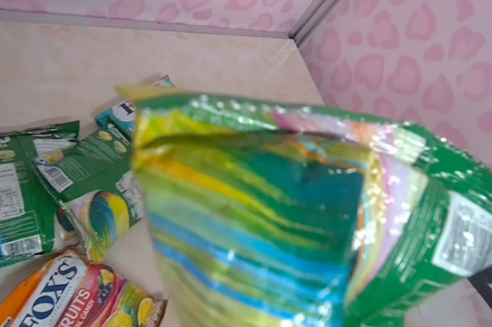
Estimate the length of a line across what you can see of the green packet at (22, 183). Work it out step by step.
Real size ≈ 14.0 cm
Edge pixels: (14, 132), (34, 257)
Size in pixels = √((34 − 14)² + (257 − 132)²) = 127 px
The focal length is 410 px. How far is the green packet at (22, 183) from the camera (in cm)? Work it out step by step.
Depth = focal length × real size / size in pixels = 410 × 14.0 / 127 = 45.2 cm
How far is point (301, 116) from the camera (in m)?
0.080
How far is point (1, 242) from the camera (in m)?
0.406
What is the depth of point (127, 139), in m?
0.538
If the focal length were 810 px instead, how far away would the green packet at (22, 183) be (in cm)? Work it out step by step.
Depth = focal length × real size / size in pixels = 810 × 14.0 / 127 = 89.3 cm
